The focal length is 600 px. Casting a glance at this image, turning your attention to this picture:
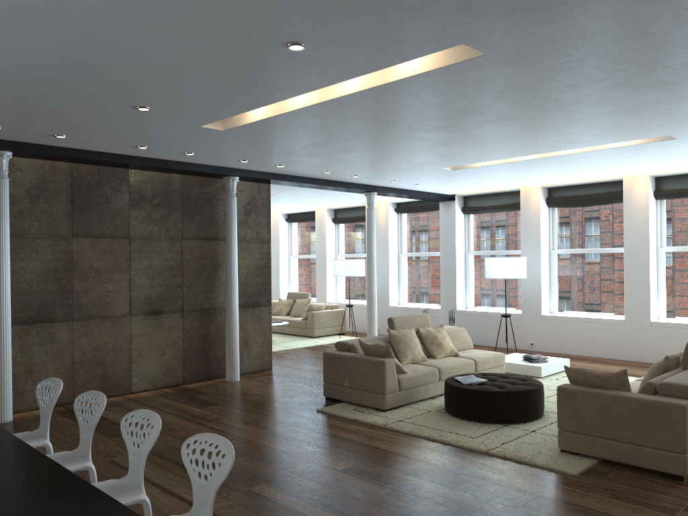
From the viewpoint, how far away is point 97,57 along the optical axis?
12.5ft

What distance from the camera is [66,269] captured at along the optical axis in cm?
711

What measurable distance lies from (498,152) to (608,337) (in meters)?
4.50

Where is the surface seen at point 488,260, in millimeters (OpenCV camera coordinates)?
(2461, 40, 10175)

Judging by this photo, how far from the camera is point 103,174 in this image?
7441mm

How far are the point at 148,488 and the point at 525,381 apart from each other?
3.93 metres

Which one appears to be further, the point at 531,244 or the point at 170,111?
the point at 531,244

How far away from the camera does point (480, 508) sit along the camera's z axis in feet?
13.2

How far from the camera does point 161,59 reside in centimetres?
386

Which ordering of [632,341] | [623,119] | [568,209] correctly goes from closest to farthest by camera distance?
[623,119]
[632,341]
[568,209]

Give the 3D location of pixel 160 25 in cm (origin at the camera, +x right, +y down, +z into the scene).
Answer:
(-102, -129, 330)

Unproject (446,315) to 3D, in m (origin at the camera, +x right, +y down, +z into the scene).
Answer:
(2.11, 1.18, 12.25)

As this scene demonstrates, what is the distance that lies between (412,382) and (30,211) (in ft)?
15.7

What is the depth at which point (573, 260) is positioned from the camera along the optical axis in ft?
35.1

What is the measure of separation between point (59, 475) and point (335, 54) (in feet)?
9.24

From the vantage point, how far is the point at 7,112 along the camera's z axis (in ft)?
16.9

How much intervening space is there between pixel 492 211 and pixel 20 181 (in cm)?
830

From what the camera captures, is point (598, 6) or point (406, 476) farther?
point (406, 476)

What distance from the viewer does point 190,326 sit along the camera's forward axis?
8.28m

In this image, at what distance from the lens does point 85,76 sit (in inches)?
165

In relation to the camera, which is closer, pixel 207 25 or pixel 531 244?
pixel 207 25

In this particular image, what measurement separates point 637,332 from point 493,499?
21.6 ft

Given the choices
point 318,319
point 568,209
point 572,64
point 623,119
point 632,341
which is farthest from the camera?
point 318,319
